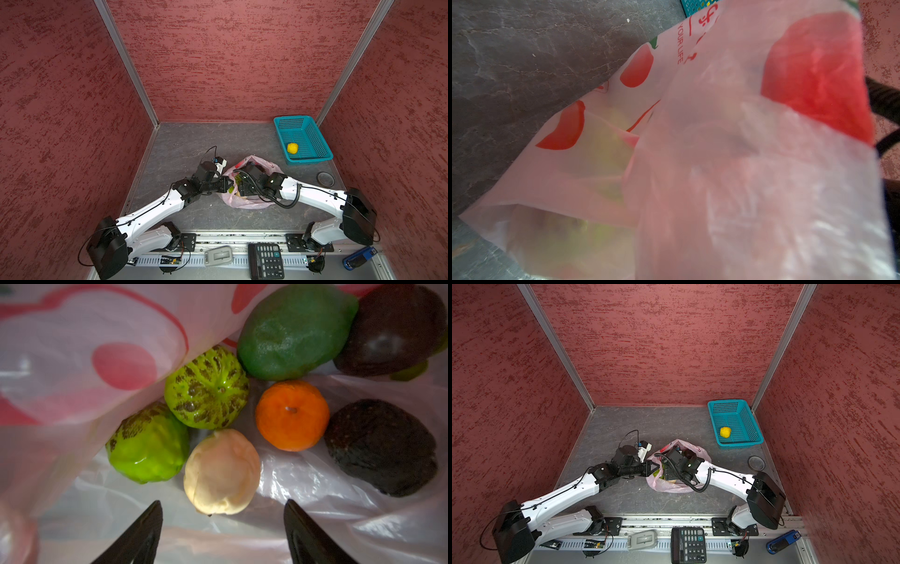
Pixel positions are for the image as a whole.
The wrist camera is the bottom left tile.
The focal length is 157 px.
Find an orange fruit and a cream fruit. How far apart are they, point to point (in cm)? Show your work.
Orange fruit: pixel (291, 416), depth ≈ 12.5 cm
Cream fruit: pixel (221, 471), depth ≈ 12.0 cm
Gap across the image ≈ 6.9 cm
Depth gap = 12.5 - 12.0 = 0.5 cm
Distance = √(gap across the image² + depth gap²) = √(6.9² + 0.5²) = 6.9 cm
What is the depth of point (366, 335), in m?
0.106
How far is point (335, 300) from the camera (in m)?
0.104
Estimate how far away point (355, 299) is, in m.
0.111
